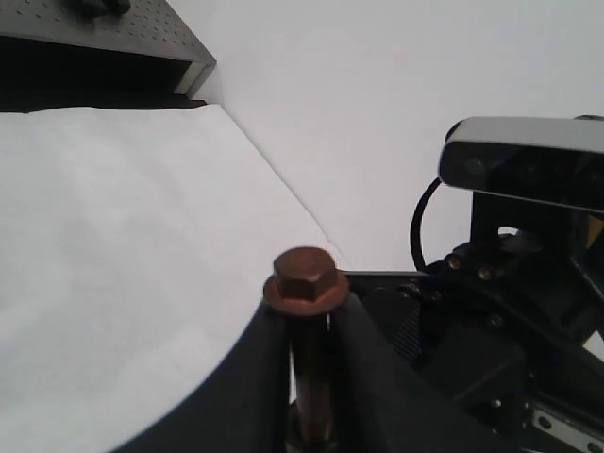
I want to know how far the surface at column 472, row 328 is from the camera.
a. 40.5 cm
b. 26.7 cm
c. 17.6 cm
c. 17.6 cm

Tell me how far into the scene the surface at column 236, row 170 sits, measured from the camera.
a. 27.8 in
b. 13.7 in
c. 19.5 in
a. 27.8 in

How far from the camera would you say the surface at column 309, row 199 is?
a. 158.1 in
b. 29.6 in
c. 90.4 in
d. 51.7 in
b. 29.6 in

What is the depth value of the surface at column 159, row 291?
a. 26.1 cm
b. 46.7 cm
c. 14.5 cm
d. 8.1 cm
b. 46.7 cm

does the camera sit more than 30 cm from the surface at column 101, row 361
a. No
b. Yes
b. Yes

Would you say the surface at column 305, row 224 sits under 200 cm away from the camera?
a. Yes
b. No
a. Yes

